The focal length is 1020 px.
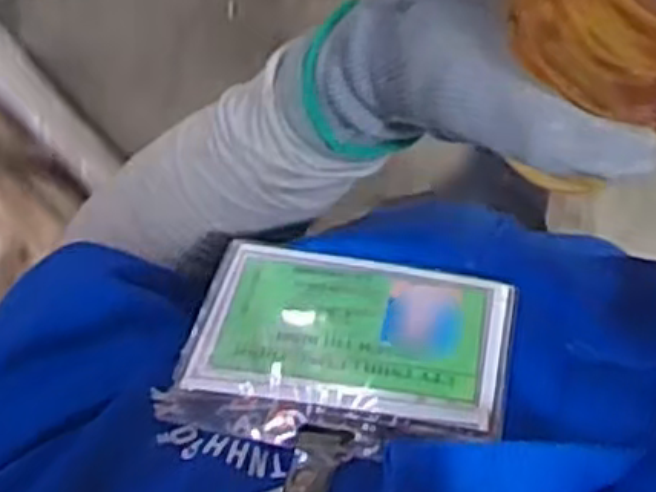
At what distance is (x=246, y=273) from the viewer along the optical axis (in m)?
0.352

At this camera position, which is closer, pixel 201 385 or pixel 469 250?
pixel 201 385

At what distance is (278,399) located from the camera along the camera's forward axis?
12.39 inches

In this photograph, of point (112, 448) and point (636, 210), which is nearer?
point (112, 448)

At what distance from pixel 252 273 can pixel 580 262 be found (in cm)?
12.2

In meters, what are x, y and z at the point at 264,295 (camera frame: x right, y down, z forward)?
(-0.021, 0.017, 0.346)

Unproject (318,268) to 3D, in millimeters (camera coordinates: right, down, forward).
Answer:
(-3, 8, 355)

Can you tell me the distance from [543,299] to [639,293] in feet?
0.126

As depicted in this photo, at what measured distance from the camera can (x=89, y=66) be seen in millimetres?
1527

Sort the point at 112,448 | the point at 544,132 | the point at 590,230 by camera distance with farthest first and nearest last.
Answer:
the point at 590,230 > the point at 112,448 > the point at 544,132

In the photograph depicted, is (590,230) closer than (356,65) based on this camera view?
No

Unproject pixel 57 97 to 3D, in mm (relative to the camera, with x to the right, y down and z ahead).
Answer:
(-397, -218, 1520)

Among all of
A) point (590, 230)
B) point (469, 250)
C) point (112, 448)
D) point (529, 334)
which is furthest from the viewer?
point (590, 230)

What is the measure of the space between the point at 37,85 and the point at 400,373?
1287mm

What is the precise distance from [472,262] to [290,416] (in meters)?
0.094

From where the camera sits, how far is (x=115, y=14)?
151.2cm

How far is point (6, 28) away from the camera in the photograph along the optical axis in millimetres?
1497

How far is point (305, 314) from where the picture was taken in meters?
0.340

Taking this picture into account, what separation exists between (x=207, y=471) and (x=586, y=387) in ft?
0.393

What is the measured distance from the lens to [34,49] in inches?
59.53

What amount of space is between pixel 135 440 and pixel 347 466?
62 mm

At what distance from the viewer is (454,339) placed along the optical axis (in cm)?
33.1

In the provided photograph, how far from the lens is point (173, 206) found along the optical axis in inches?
16.41
